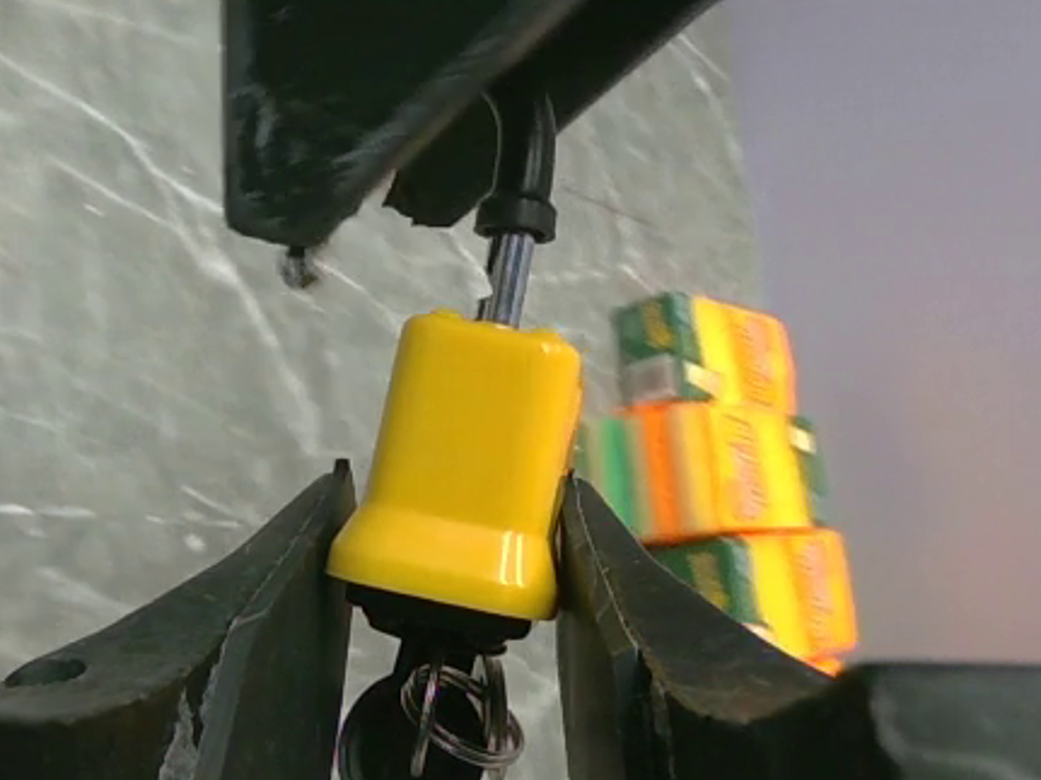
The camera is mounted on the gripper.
- I'm curious how wide the yellow padlock is.
1) 2.3 centimeters 2) 0.2 centimeters 3) 0.5 centimeters 4) 1.0 centimeters
- 1)
- how long is the thing, the yellow padlock
1) 1.0 centimeters 2) 6.3 centimeters 3) 3.4 centimeters 4) 1.8 centimeters
- 3)
